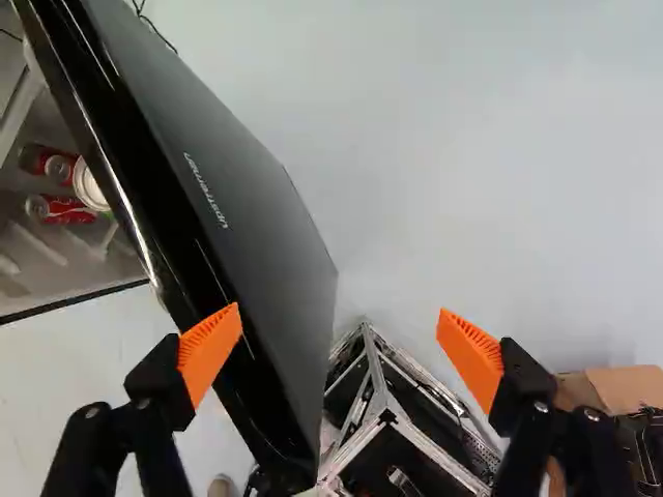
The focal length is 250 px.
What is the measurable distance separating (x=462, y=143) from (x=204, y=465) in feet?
5.296

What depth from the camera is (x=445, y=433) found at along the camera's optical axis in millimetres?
658

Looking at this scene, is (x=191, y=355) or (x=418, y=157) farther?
(x=418, y=157)

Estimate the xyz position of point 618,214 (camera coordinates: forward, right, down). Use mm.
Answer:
(932, 1080, -168)

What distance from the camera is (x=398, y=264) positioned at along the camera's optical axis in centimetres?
94.4

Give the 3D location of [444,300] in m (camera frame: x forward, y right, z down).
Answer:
(0.951, 0.400, 0.164)

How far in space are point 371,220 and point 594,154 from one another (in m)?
0.881

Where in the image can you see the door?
(250,207)

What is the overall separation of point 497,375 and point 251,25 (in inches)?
49.10

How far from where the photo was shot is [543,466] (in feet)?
0.266

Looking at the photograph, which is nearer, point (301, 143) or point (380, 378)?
point (380, 378)

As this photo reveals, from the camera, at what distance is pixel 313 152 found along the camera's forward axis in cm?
91.8

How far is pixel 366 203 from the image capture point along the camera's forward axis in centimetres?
93.0

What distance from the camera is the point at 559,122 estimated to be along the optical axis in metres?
0.903

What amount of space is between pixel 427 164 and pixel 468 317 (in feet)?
1.976

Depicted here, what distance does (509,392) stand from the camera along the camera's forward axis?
0.109 meters

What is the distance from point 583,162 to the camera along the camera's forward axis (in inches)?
36.05
